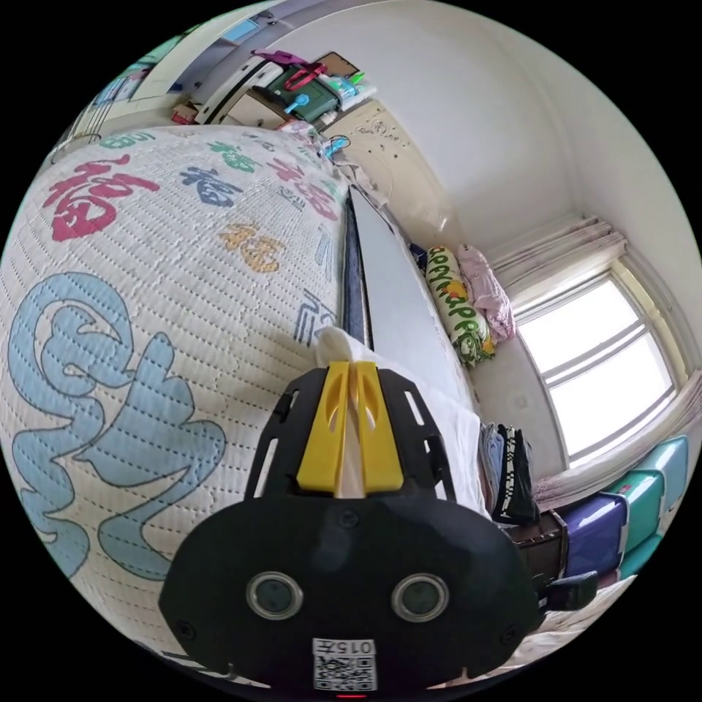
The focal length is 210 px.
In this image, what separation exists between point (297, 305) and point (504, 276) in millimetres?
3320

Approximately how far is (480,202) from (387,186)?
57.12 inches

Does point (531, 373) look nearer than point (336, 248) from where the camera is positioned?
No

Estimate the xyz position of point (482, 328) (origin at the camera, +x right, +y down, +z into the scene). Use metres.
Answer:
(1.318, -0.304, 1.831)

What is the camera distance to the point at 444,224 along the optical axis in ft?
8.035

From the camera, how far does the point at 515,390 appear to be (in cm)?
189.7

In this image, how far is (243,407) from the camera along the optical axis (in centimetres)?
17.4

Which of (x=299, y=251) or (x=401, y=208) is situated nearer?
(x=299, y=251)

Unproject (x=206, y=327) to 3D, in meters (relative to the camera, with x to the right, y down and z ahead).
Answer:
(-0.143, -0.030, 0.170)

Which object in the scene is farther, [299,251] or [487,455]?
[487,455]

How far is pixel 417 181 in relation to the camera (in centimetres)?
197.6

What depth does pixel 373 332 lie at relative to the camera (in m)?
0.399

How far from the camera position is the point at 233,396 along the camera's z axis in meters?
0.171

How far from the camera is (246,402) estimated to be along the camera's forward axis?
0.589 ft

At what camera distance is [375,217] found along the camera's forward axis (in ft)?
4.256

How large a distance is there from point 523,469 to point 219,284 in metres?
1.490

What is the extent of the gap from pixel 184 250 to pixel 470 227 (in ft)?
11.770

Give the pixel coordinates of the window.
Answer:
(606,365)
